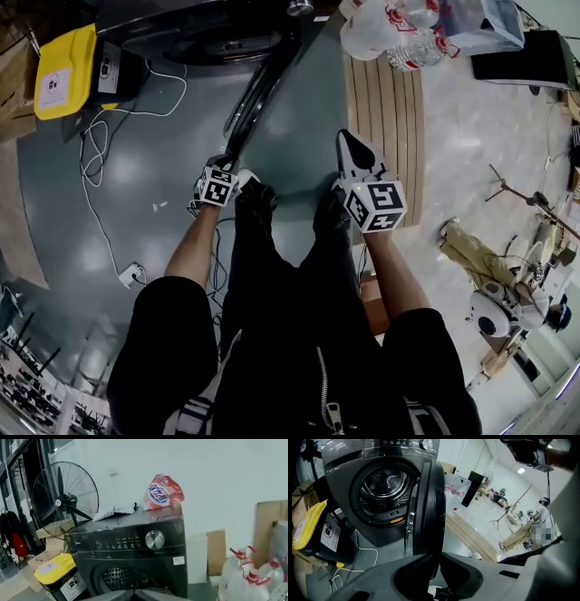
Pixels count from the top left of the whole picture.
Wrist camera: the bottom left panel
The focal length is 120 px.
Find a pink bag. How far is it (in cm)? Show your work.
Pixel: (164, 491)
Endpoints: (146, 492), (182, 492)
Size in the image = 182 − 146 = 36 px
Physical size ≈ 20.0 cm
Depth = focal length × physical size / size in the image = 120 × 20.0 / 36 = 66.7 cm
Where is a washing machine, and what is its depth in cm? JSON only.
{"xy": [129, 542], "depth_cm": 46.0}
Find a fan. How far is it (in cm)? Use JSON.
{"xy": [65, 497], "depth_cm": 108.8}
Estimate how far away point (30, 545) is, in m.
2.600
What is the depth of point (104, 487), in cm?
126.5
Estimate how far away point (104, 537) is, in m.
0.496
